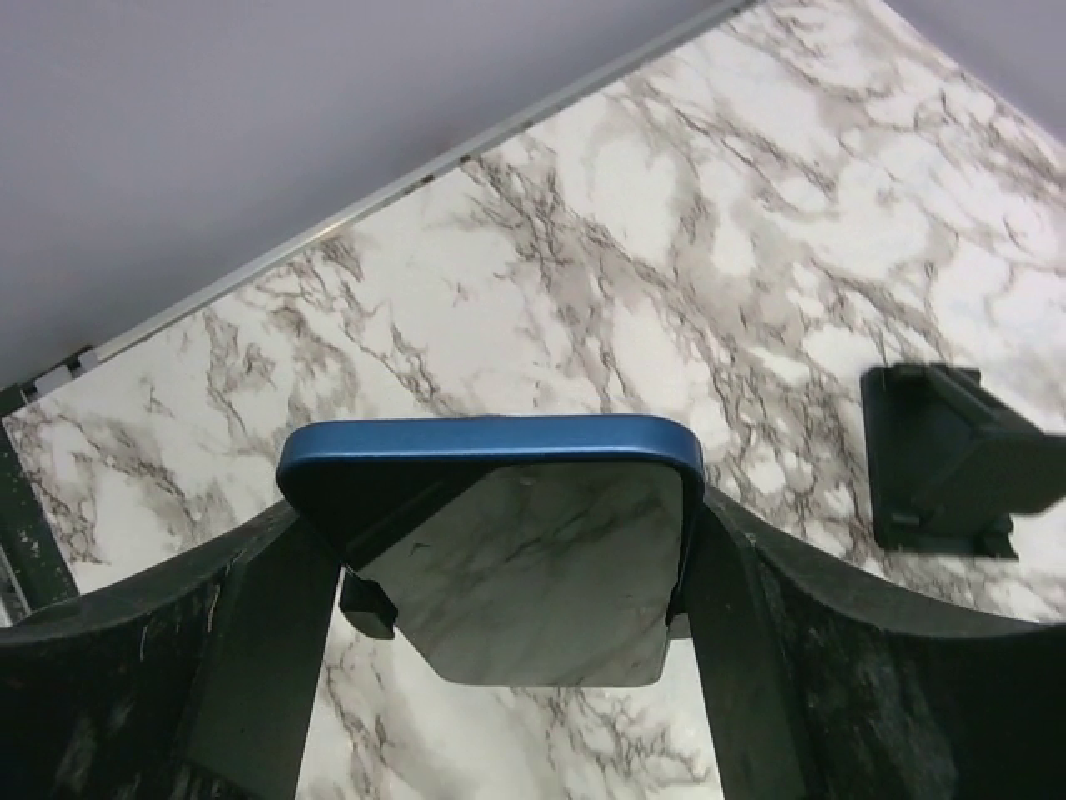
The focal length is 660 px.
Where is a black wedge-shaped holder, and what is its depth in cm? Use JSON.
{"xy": [956, 462], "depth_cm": 30.5}
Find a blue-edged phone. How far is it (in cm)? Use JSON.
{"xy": [523, 540], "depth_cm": 12.8}
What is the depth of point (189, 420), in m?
0.395
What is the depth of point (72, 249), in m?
0.384
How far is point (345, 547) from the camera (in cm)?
13.1
